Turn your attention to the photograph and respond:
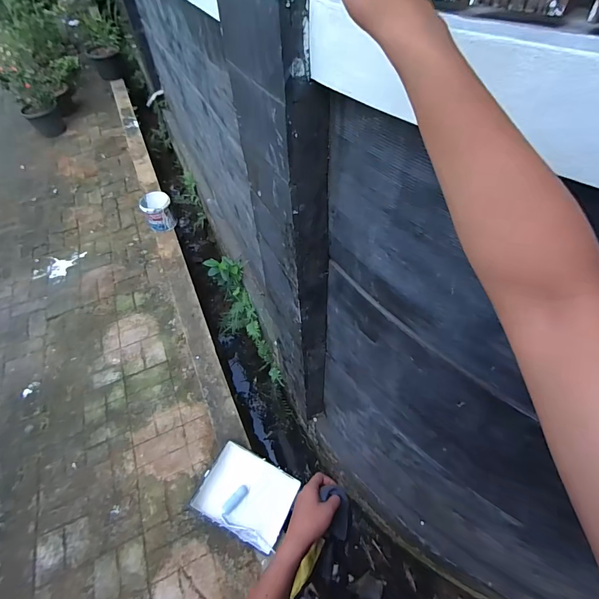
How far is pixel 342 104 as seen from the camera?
578 millimetres

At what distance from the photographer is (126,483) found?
1594 mm

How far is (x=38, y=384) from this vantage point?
1.92 m

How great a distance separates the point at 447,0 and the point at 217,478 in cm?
155.2

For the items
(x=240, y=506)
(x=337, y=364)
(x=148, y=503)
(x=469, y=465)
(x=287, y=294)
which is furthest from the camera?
(x=148, y=503)

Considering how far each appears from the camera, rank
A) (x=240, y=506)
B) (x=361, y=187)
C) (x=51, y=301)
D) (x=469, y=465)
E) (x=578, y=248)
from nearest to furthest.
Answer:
1. (x=578, y=248)
2. (x=361, y=187)
3. (x=469, y=465)
4. (x=240, y=506)
5. (x=51, y=301)

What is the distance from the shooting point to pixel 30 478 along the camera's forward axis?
1.65 m

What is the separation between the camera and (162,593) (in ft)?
4.42

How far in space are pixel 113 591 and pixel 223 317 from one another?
135.3 cm

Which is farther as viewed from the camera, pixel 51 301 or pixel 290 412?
pixel 51 301

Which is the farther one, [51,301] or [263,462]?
[51,301]

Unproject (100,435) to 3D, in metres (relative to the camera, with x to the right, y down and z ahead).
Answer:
(-0.996, 0.681, 1.729)

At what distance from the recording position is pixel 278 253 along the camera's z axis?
37.79 inches

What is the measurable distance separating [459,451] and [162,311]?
5.946 feet

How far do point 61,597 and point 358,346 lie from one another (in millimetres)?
1581

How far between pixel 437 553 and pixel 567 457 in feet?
4.72

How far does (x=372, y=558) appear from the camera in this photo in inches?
62.62

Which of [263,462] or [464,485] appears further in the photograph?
[263,462]

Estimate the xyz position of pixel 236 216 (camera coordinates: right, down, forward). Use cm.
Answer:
(-35.7, -47.5, 196.9)

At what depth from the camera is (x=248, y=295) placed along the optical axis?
207.1 centimetres

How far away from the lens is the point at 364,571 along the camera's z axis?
1557mm

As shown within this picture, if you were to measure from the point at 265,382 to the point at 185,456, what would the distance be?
25.67 inches

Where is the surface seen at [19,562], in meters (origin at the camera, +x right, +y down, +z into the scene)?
(-1.180, 1.108, 1.456)
